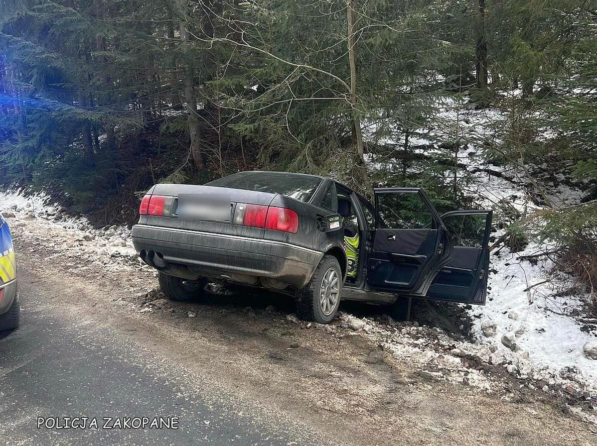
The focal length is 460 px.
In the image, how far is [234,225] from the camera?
429 centimetres

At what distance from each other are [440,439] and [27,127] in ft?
46.1

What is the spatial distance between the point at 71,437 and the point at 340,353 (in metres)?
2.25

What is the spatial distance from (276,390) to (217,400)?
45cm

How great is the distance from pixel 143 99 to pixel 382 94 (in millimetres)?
6659

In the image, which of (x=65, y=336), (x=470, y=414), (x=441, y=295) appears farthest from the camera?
(x=441, y=295)

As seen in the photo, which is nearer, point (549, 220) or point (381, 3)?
point (549, 220)

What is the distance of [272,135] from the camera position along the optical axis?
941cm

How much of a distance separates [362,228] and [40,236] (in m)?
6.99

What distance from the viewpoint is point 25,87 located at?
11.5 meters

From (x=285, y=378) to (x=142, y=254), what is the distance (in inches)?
79.0

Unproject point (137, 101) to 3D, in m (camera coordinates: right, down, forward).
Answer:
(-4.27, -3.22, 12.33)

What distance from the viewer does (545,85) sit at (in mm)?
8719

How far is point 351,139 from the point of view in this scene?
9711 mm

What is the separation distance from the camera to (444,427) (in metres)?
3.09

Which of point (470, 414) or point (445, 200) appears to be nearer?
point (470, 414)

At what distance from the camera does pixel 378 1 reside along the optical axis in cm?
798

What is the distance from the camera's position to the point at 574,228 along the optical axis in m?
6.05

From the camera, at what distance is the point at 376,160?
9.53 meters

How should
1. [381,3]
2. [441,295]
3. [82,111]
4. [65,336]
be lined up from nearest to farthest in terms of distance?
[65,336]
[441,295]
[381,3]
[82,111]

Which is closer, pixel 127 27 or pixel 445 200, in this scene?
pixel 445 200

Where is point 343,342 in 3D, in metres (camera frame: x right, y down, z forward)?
(0.43, 1.15, 4.47)

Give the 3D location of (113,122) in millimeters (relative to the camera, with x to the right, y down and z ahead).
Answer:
(-4653, -2531, 11719)
